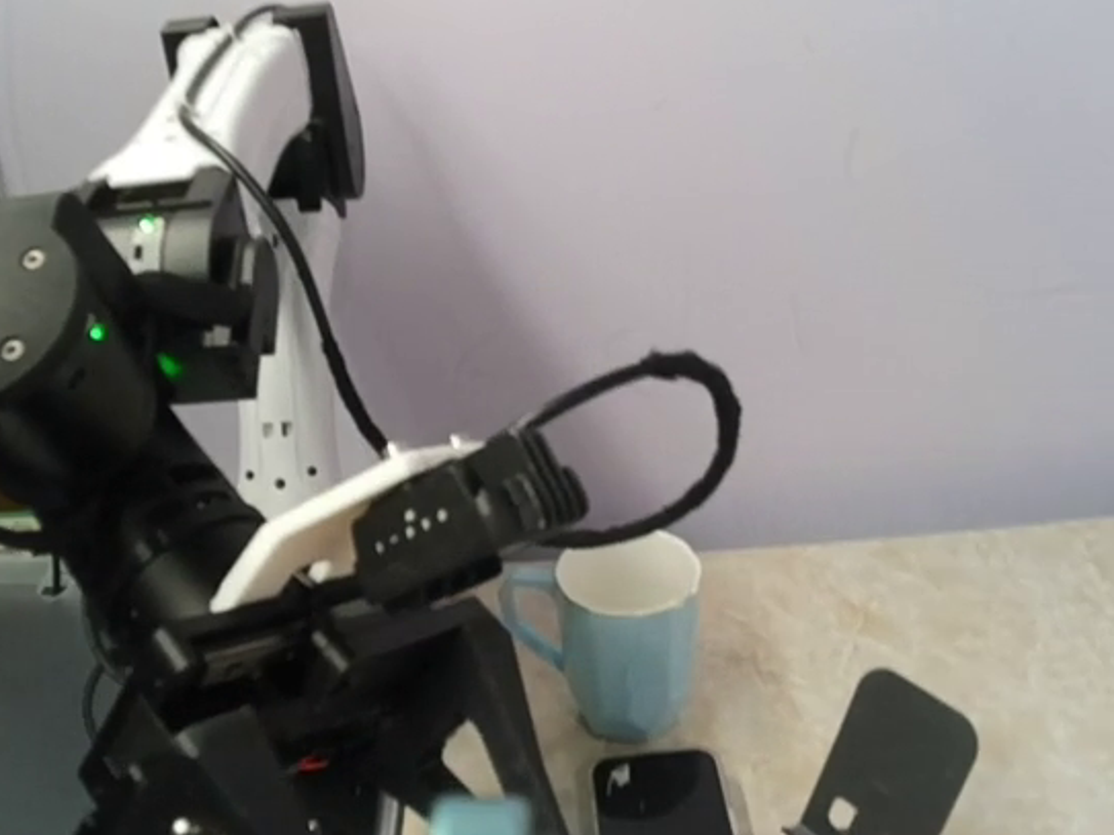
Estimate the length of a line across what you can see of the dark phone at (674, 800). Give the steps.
Physical size ≈ 7.1 cm
Edge pixels: (595, 800), (725, 800)
Apparent size = 725 - 595 = 130 px
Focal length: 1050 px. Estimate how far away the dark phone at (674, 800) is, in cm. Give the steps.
Distance from the camera = focal length × physical size / apparent size = 1050 × 7.1 / 130 = 57.3 cm
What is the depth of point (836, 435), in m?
0.783
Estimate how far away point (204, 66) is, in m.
0.472
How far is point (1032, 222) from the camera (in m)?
0.700
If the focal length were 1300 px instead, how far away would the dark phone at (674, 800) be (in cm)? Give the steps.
Distance from the camera = focal length × physical size / apparent size = 1300 × 7.1 / 130 = 71.0 cm
